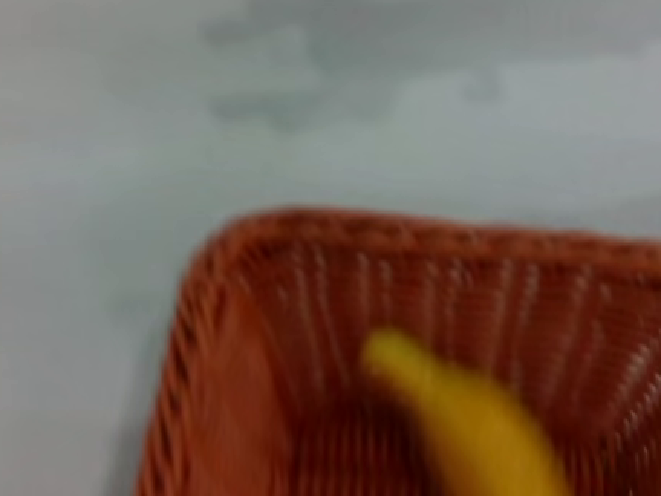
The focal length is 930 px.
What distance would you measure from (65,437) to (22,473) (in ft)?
0.073

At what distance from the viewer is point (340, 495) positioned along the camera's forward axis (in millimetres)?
374

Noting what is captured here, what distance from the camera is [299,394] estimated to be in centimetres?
38.8

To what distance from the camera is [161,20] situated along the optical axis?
1.655 feet

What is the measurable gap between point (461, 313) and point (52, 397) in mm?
179

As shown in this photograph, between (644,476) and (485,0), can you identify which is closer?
(644,476)

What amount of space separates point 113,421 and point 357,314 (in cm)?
11.7

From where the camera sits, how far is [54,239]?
1.427ft

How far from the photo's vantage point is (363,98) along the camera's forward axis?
469 mm

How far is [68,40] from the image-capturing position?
1.634ft

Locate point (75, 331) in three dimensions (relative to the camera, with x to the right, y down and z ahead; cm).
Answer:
(-11.4, 3.7, 41.1)

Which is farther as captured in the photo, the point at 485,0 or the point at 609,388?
the point at 485,0

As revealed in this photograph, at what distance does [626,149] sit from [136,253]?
233 mm

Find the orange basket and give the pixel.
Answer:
(188, 378)

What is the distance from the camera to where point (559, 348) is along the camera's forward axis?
1.167ft

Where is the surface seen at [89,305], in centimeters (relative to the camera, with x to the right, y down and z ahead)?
(-10.9, 2.6, 41.7)

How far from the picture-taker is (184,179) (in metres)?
0.450
